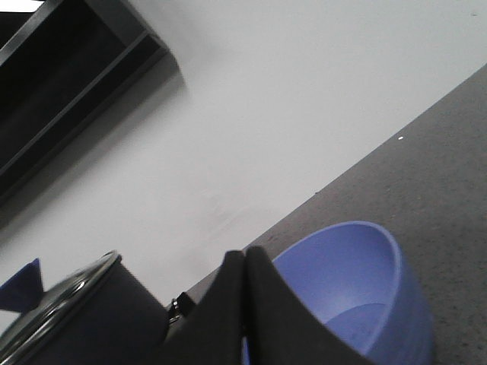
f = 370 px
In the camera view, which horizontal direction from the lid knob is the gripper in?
right
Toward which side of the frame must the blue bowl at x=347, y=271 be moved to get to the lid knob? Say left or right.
left
